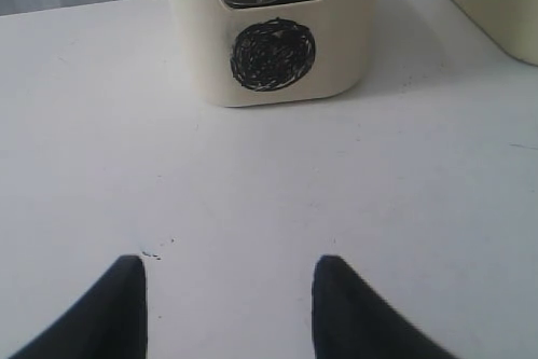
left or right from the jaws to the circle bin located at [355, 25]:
right
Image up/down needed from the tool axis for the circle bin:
up
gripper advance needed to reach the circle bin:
31.4 cm
